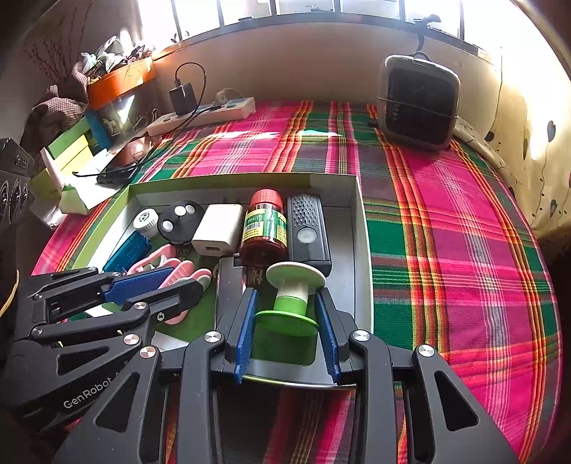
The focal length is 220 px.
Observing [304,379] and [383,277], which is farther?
[383,277]

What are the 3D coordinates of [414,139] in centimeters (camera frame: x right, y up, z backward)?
(18.3, 14.0, -24.4)

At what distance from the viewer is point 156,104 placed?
1.640 ft

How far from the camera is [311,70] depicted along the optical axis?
374mm

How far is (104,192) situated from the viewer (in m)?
0.246

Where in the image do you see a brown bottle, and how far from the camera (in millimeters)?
(264, 228), 138 millimeters

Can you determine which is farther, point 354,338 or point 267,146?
point 267,146

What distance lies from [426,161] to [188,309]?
311mm

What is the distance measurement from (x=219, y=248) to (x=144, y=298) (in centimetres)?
6.8

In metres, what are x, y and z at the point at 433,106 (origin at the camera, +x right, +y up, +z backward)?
(0.195, 0.172, -0.197)

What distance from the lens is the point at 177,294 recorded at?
11.6cm

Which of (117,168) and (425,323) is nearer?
(425,323)

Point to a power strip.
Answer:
(205, 116)

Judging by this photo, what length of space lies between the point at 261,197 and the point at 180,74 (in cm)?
57.4

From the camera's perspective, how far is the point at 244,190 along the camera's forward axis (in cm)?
18.5

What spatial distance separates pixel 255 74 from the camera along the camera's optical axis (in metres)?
0.408

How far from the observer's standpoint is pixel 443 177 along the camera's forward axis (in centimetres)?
21.0

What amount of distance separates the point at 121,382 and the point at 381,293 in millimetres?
149

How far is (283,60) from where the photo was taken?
0.369 m

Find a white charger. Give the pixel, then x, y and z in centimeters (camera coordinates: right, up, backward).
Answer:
(218, 230), at (-4.8, 0.6, -15.5)

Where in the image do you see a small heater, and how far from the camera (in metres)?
[419,104], 0.205 metres

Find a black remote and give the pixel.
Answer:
[309, 228]
